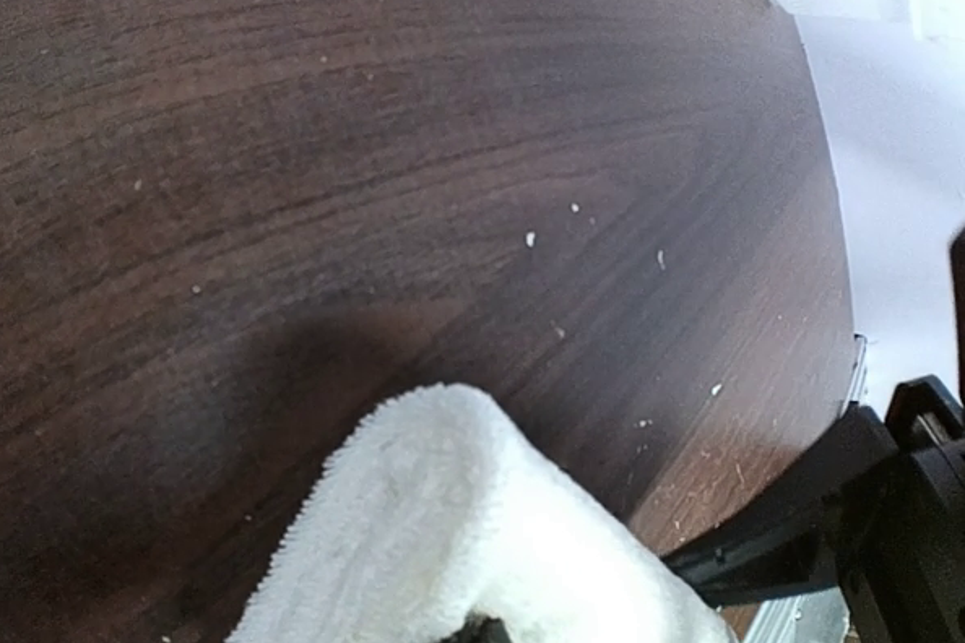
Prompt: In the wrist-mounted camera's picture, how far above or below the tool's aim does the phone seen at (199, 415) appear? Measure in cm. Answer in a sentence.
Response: No phone in view, so I can't say.

Prompt: Relative to my fingertips, how far to the side is the cloth seen at (445, 569)? Measure in cm. Tell me briefly.
Response: For the cloth seen at (445, 569): 0.3 centimeters left.

